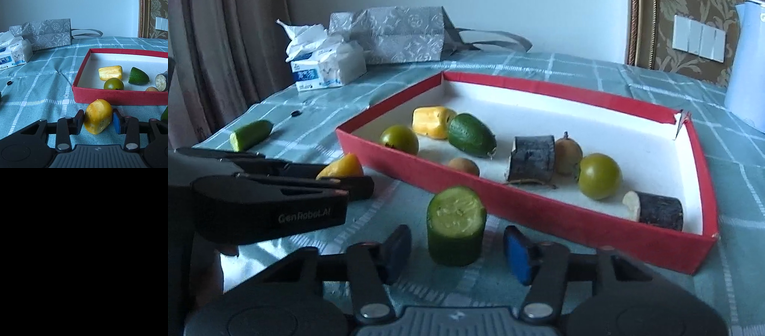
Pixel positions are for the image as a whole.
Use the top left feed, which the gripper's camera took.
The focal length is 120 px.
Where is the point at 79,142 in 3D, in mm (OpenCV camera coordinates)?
(-7, 74, 134)

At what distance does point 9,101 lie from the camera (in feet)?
0.704

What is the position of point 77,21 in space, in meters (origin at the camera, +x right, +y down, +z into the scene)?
(-0.050, -0.400, 0.677)

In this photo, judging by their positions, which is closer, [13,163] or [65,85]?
[13,163]

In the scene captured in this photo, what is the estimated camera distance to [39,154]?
52 millimetres

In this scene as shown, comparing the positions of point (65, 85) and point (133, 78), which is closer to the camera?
point (133, 78)

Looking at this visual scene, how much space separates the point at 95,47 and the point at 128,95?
0.317 metres

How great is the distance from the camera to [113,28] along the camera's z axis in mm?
694

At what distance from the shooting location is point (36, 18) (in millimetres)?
656

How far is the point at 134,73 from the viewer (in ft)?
0.661

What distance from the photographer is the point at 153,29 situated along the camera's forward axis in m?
0.617

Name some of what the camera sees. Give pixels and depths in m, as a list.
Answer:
- tissue pack (11,55): 0.338 m
- grey patterned bag (47,33): 0.450 m
- small black cap (9,83): 0.267 m
- red tray (130,97): 0.163 m

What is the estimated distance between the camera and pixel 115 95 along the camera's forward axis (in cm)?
16.6

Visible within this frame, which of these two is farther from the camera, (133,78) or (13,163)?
(133,78)

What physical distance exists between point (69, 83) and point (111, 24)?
619 millimetres

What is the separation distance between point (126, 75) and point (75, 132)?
18.9 cm

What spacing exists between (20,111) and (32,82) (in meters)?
0.094

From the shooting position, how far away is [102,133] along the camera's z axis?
0.464 ft
